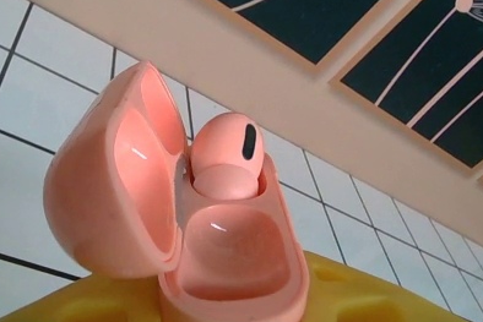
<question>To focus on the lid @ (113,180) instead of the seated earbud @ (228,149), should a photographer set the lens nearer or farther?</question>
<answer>Nearer.</answer>
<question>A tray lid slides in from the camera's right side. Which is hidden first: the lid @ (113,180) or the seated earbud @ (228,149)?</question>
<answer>The seated earbud.</answer>
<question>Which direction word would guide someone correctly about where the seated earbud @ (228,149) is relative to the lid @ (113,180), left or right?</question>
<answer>Right.</answer>
